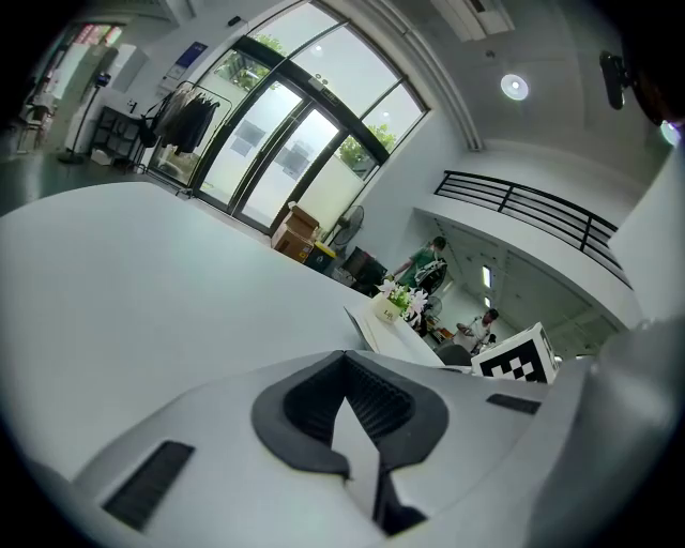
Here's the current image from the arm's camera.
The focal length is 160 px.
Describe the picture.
A fisheye view over a gripper's dark jaws shows a large white table in a bright, high-ceilinged room with tall glass doors, a clothes rack, potted flowers and two people in the background.

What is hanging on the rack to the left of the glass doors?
Dark clothes

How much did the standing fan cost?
I can't tell the fan's price from a photo.

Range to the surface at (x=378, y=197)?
Depth: 2.94 m.

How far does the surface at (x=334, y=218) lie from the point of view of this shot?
I'd estimate 3.13 m.

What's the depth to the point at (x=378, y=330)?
0.49 m.

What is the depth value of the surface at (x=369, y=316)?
Around 0.55 m.

